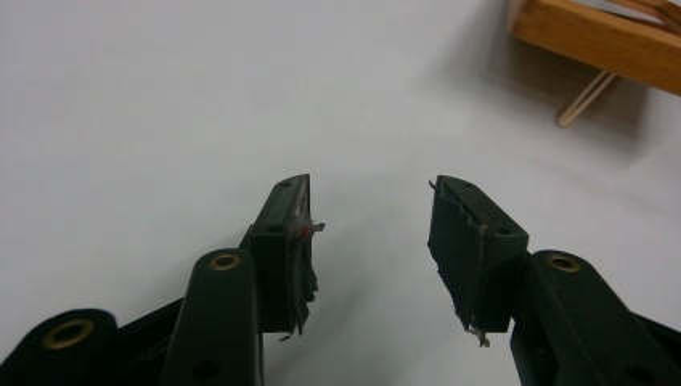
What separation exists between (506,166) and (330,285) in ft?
0.38

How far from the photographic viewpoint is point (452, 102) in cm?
20.7

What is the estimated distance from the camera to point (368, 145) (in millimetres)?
182

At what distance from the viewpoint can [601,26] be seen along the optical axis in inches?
6.24

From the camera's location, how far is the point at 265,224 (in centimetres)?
7.9

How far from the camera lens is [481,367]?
0.429ft

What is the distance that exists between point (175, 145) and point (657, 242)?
24.1cm

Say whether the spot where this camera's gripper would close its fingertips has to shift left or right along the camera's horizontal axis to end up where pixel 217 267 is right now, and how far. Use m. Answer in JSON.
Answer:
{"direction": "left", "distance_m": 0.034}

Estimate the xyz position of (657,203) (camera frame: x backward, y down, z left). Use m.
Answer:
(-0.184, 0.005, -0.169)

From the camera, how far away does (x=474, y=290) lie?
0.08 m

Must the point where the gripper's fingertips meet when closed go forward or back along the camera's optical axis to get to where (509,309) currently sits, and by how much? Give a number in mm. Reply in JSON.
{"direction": "back", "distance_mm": 35}

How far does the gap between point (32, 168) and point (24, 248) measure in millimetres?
40

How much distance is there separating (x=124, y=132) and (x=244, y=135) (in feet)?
0.19

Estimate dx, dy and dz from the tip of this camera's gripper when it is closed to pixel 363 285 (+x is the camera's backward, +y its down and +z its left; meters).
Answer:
(-0.029, 0.030, 0.000)

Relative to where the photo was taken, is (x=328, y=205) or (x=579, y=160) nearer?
(x=328, y=205)

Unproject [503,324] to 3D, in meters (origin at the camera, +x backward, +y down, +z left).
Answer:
(-0.079, 0.030, -0.037)

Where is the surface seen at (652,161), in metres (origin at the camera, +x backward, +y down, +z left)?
(-0.201, -0.018, -0.181)

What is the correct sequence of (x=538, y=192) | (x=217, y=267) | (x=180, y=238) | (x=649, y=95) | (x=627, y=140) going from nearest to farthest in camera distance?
(x=217, y=267) < (x=180, y=238) < (x=538, y=192) < (x=627, y=140) < (x=649, y=95)

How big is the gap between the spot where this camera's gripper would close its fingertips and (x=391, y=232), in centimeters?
4.6

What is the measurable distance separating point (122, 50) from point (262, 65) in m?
0.08

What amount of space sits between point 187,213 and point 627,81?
11.54 inches

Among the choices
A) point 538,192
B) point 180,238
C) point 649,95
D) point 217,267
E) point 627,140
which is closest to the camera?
point 217,267

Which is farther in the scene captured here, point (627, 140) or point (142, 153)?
point (627, 140)

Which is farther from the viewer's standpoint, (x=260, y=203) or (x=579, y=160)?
(x=579, y=160)

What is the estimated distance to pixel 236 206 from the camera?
0.15 metres

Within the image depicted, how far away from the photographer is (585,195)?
181 mm

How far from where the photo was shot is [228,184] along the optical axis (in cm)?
16.0
